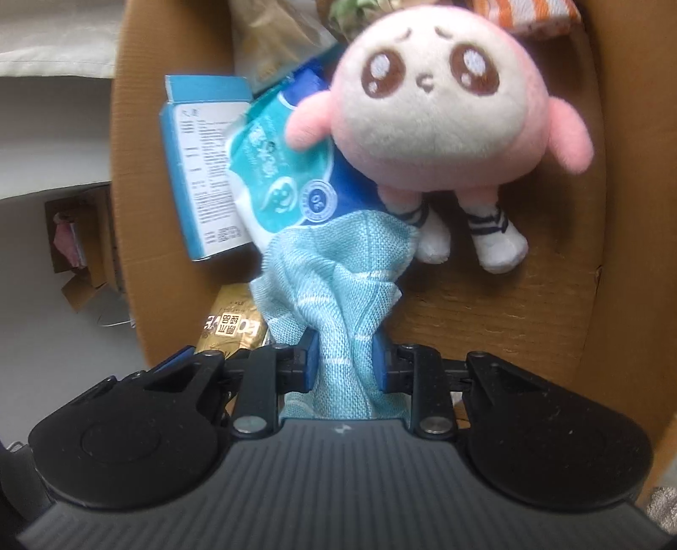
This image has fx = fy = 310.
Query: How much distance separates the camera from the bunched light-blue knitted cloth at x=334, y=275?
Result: 4.9 inches
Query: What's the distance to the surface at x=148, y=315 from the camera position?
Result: 6.4 inches
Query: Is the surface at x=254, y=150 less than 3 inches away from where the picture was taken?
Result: No
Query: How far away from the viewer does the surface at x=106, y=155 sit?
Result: 20.3 inches
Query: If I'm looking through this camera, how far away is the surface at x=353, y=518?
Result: 1.4 inches
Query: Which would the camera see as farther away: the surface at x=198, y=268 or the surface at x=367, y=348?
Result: The surface at x=198, y=268
